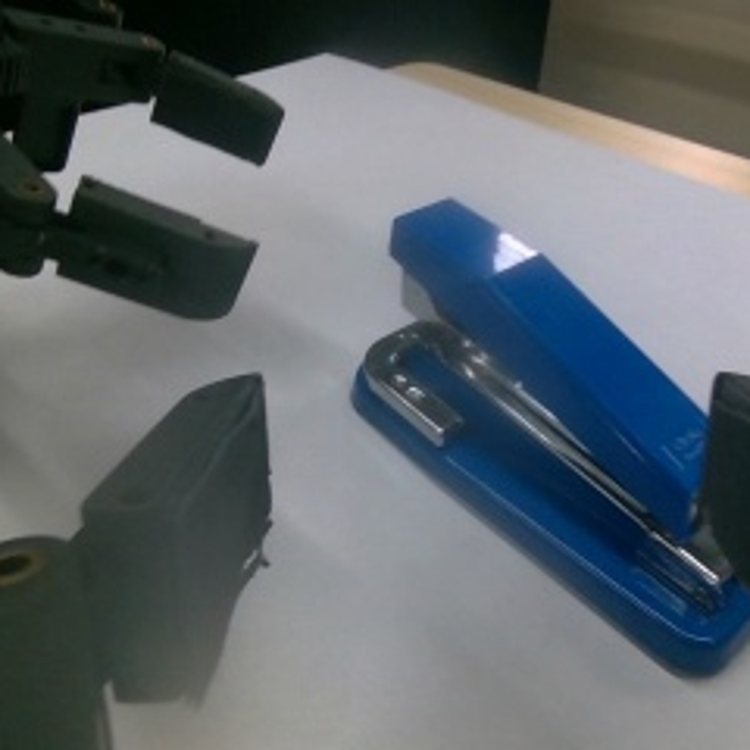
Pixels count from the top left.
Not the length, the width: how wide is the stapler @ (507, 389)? 0.059 m.
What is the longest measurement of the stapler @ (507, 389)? 0.117 m.
